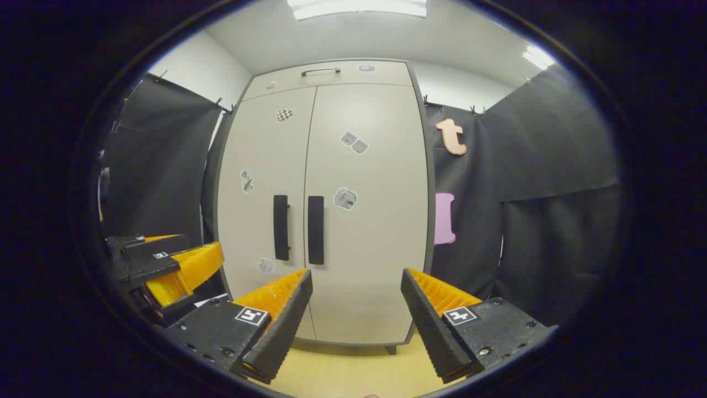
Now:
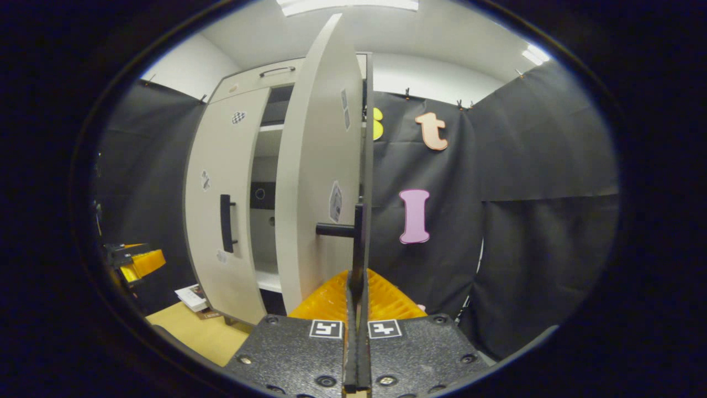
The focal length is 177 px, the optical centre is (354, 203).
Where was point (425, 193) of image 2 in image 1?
[450, 196]
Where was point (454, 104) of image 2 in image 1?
[468, 110]
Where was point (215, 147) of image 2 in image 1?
[257, 145]
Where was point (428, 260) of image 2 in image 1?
[453, 260]
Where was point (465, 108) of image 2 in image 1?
[478, 113]
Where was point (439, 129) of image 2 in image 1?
[458, 134]
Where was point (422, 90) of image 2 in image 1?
[438, 97]
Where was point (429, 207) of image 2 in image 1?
[454, 209]
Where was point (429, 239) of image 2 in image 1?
[455, 240]
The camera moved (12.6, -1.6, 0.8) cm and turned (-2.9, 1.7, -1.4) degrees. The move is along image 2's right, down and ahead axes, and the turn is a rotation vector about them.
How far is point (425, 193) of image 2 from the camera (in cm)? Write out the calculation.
Same point in image 1: (450, 196)
Lens distortion: too large to triangulate
Depth ≈ 85.8 cm
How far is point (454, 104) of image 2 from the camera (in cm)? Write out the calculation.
Same point in image 1: (468, 110)
Lens distortion: too large to triangulate
Depth ≈ 85.3 cm
